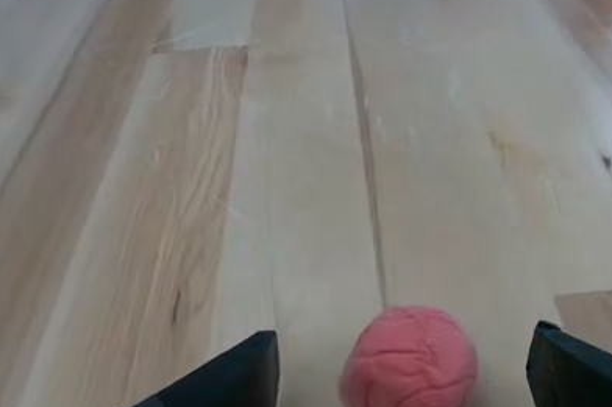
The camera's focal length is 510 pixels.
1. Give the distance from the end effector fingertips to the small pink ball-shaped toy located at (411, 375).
1.2 cm
